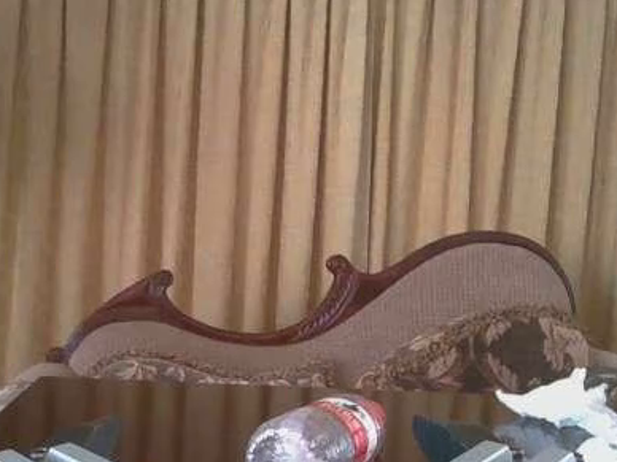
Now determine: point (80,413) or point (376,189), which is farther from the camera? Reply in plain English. It would be point (376,189).
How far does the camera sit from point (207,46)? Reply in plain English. I'd estimate 252 centimeters.
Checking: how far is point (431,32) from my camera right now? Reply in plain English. About 274 centimeters.
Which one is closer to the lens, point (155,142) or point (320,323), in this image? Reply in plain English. It's point (320,323).
